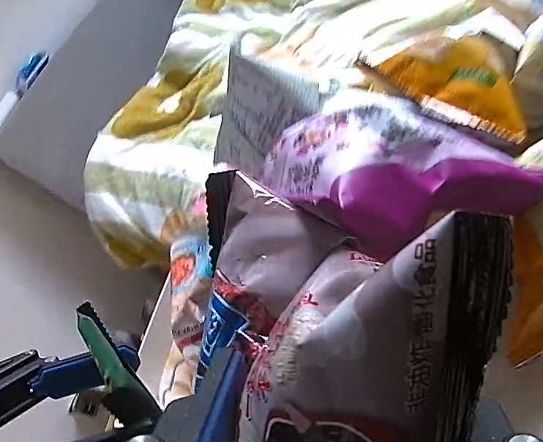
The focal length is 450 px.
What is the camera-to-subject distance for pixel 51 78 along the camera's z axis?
1.187 m

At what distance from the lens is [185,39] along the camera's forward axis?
3.847ft

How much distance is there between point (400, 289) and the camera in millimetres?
81

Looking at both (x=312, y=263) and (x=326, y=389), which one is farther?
(x=312, y=263)

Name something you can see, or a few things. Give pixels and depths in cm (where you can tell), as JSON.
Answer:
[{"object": "green packet", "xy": [113, 370]}, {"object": "purple bag", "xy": [402, 179], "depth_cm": 16.3}]

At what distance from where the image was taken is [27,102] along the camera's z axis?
1136mm

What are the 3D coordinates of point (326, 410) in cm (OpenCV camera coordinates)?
(1.1, 4.0, 8.9)

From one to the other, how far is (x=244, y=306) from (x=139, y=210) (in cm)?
95.2

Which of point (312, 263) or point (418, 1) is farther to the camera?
point (418, 1)

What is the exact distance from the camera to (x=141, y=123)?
1.102 m

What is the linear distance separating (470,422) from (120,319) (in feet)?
4.828

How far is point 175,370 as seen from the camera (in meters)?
0.370

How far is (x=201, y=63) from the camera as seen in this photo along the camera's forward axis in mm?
1153

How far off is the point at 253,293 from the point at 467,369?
0.063m

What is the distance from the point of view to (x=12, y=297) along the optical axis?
46.37 inches

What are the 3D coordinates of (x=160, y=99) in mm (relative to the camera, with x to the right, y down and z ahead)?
(-300, -323, 1152)

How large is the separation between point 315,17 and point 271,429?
1091 mm

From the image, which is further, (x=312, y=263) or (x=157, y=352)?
(x=157, y=352)
